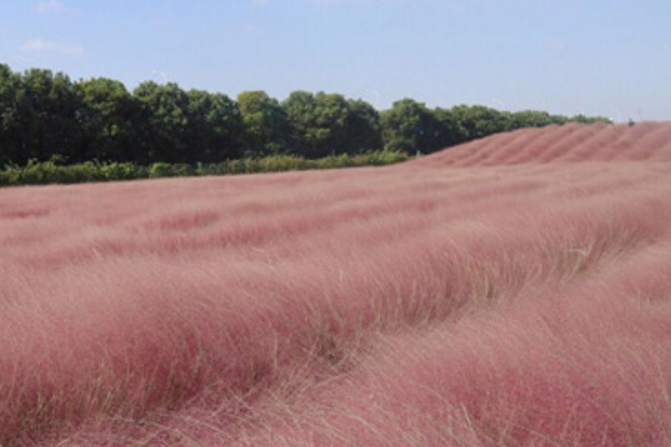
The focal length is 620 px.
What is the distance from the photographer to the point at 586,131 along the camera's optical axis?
121ft

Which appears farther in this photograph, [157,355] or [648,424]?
[157,355]

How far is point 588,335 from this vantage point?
97.5 inches

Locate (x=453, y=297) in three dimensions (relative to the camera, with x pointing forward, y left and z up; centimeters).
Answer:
(400, -75, -47)

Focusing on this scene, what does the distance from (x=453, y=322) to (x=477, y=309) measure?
0.39m

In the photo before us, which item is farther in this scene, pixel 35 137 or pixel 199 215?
pixel 35 137

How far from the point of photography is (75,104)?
1700 inches

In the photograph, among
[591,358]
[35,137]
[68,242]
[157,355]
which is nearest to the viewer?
[591,358]

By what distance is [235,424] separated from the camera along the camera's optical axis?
6.81ft

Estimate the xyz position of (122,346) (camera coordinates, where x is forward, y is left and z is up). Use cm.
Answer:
(260, 90, -52)

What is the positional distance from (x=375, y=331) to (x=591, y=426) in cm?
153

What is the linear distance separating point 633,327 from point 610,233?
358cm

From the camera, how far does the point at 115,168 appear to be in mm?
31697

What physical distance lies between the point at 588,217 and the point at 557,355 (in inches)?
174

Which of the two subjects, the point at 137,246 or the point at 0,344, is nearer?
the point at 0,344

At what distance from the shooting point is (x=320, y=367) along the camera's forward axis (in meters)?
2.92

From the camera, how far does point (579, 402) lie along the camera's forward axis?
186 centimetres

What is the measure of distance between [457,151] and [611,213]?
31.3 meters

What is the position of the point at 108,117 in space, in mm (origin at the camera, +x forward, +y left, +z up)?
(44420, 16459, 7699)

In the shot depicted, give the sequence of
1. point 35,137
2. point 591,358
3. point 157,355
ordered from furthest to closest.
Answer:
point 35,137
point 157,355
point 591,358

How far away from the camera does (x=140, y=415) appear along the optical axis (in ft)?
8.01

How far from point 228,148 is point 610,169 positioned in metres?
39.5

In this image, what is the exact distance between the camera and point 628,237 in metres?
5.98
